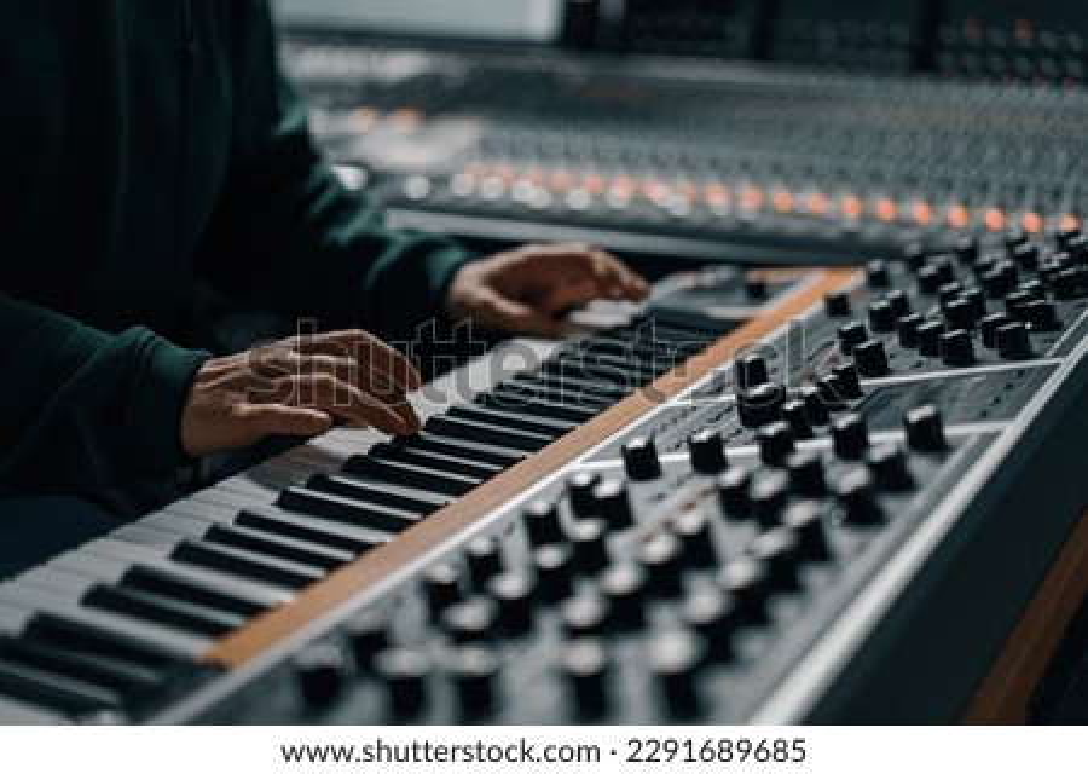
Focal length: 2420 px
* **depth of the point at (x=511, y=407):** 1.5 m
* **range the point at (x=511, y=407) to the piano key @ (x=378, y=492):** 0.2 m
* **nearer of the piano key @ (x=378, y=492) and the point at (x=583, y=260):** the piano key @ (x=378, y=492)
